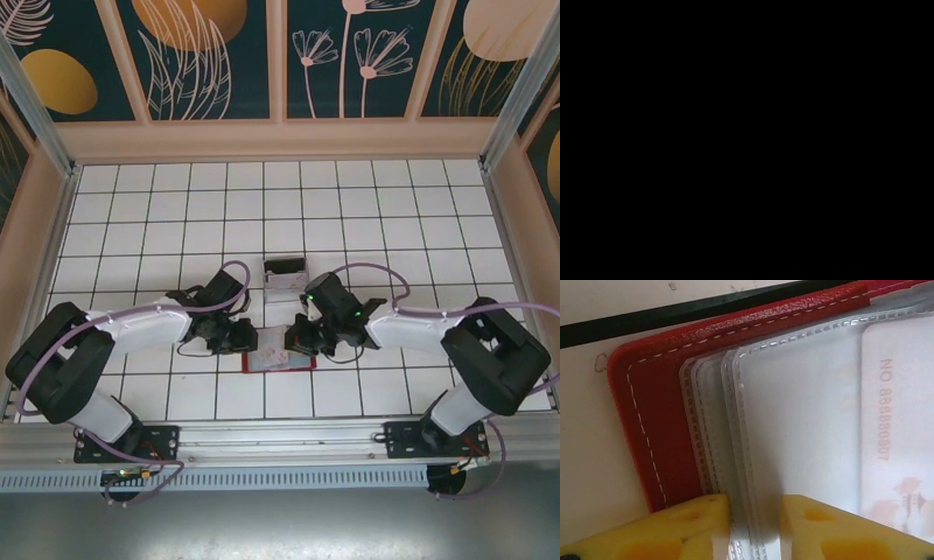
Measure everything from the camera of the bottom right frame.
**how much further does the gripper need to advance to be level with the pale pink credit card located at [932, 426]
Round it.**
1 centimeter

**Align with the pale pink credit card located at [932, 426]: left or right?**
Right

